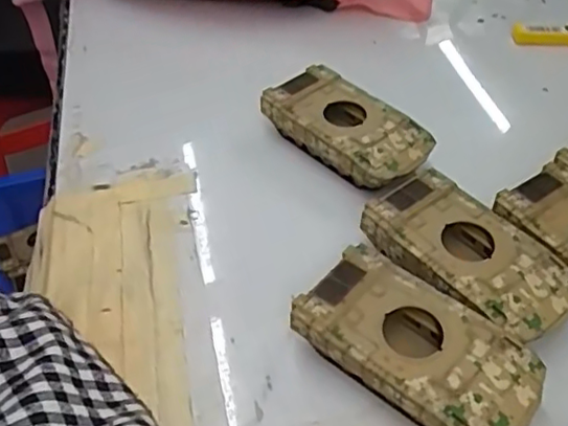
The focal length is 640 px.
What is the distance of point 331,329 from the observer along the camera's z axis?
26.2 cm

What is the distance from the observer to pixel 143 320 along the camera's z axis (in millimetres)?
292

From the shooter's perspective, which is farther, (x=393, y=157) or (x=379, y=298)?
(x=393, y=157)

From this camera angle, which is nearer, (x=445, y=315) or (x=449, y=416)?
(x=449, y=416)

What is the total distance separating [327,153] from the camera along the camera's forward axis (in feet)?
1.140

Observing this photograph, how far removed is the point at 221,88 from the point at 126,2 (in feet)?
0.310

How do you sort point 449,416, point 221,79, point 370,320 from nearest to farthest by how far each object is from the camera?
point 449,416, point 370,320, point 221,79

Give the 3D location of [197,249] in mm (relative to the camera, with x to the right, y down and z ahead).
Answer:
(-43, 18, 322)

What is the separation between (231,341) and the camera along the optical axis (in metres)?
0.287

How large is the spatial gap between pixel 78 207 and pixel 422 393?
19.9 cm

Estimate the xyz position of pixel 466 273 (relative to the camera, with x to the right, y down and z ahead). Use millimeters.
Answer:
(80, 27, 280)

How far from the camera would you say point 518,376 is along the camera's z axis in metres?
0.249

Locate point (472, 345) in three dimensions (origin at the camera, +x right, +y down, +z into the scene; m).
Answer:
(0.075, 0.052, 0.254)

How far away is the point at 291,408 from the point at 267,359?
0.025 m

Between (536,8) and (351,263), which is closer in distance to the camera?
(351,263)

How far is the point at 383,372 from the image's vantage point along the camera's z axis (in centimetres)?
24.9

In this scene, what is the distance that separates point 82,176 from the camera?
0.358 meters

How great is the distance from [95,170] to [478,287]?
0.701 feet

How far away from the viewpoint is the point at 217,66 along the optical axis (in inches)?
19.13

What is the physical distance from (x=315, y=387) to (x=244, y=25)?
0.293m

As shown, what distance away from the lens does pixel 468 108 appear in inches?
16.42

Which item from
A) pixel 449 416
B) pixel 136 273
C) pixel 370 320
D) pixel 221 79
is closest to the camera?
pixel 449 416

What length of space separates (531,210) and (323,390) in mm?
131
